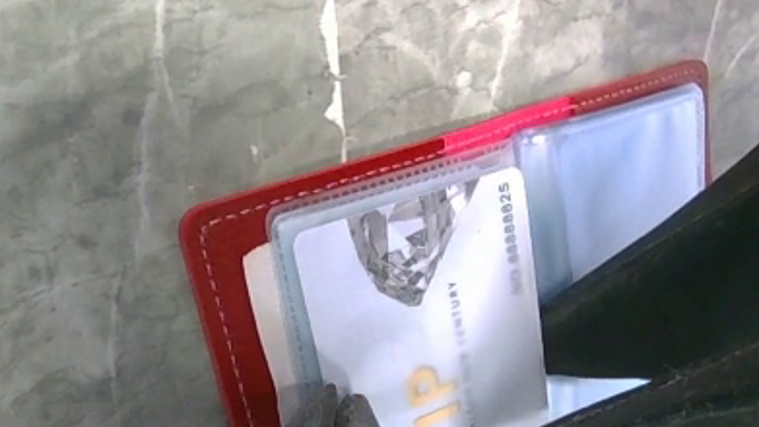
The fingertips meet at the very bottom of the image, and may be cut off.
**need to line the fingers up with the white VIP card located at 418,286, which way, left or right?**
right

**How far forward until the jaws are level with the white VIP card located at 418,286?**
about 2.3 centimeters

